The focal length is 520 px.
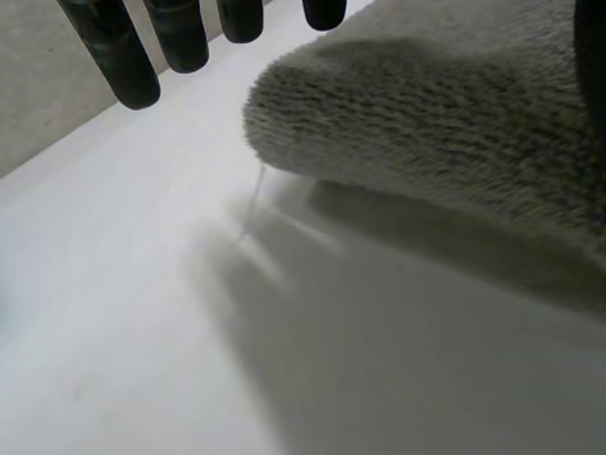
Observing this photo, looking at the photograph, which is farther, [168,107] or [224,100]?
[168,107]

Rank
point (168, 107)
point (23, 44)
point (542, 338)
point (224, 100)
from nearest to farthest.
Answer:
point (542, 338) → point (224, 100) → point (168, 107) → point (23, 44)

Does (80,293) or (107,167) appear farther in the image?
(107,167)

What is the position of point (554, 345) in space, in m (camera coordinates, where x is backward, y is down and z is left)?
(-0.121, 0.029, -0.061)

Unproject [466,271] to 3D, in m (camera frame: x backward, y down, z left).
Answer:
(-0.151, 0.013, -0.048)

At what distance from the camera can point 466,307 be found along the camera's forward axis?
0.463 feet

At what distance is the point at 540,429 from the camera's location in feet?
0.35

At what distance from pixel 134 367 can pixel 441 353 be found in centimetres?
11.5

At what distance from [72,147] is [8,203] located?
3.76 inches

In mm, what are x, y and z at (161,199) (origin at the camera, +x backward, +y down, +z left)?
(-308, -17, 83)

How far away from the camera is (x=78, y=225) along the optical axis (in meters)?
0.34

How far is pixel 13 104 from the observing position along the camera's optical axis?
0.61 meters

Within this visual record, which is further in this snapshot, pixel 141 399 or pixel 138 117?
pixel 138 117

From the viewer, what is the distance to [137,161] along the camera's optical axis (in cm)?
39.0

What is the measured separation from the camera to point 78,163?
474 millimetres

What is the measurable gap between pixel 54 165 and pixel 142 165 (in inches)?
7.86

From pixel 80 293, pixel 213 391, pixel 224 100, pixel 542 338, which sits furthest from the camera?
pixel 224 100

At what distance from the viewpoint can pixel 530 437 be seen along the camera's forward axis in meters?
0.11

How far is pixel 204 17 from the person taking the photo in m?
0.67

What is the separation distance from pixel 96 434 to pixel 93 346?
5.1cm

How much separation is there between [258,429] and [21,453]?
0.324 feet

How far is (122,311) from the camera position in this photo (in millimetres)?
229
